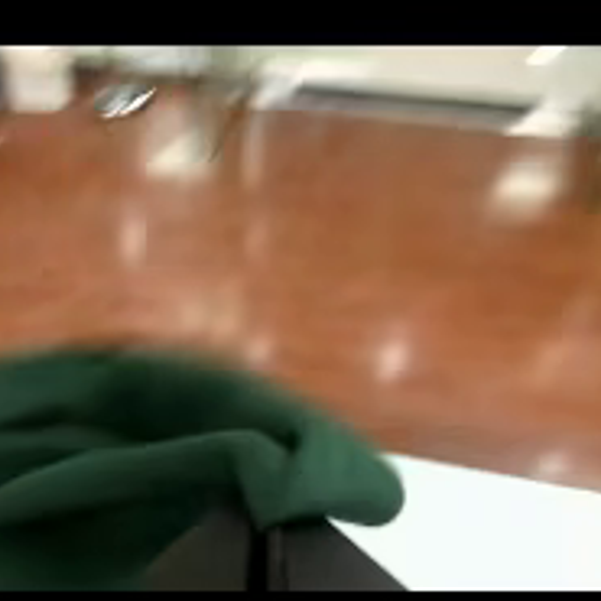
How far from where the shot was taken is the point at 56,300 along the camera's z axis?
1.01 meters

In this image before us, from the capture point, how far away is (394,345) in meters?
0.94

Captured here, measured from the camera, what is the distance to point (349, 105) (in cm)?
141.6

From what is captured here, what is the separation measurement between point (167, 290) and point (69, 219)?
0.798ft

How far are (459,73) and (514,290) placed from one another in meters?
0.58

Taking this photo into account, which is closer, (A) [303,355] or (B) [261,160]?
(A) [303,355]

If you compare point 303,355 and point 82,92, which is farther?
point 82,92

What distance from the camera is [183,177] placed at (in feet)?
4.08

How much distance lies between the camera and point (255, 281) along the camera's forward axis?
1.04 m

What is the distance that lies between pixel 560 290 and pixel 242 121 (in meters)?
0.65

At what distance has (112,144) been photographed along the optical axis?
1321 millimetres

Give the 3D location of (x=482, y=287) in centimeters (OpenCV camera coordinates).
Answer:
(24.7, -1.7, 103.8)

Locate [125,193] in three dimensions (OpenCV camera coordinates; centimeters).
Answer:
(-28.4, -17.4, 120.7)

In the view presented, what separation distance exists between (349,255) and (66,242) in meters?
0.42

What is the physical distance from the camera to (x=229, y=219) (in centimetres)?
115.4

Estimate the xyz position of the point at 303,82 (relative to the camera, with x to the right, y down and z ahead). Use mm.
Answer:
(5, -419, 1478)

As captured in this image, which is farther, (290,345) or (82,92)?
(82,92)

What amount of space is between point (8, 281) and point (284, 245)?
1.309 ft

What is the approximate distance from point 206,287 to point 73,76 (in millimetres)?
712

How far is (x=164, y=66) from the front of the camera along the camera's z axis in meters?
1.52

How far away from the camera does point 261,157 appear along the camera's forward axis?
1289 mm
